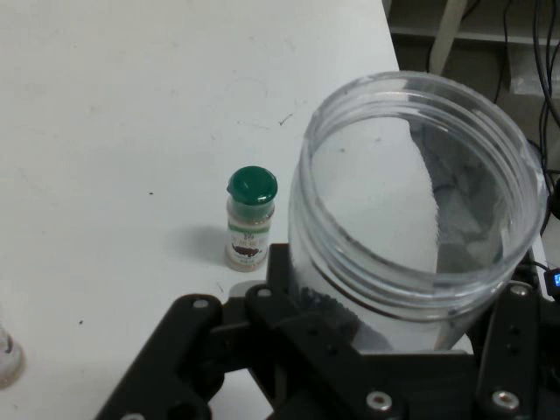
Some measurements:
How far does point (178, 354) lie from the point of view of this shot? Reply in plain English. -> Point (178, 354) sits about 117 mm away.
Say the depth of point (97, 66). Reply in plain English. -> Approximately 608 mm.
i need the depth for point (157, 61)
Reply in plain English. -> Looks like 621 mm.
What's the distance from my viewpoint to point (62, 339)? Reply in plain English. -> 420 mm or so.
For the log: distance between point (225, 212) and point (157, 61)? Reply in plain English. -> 230 mm
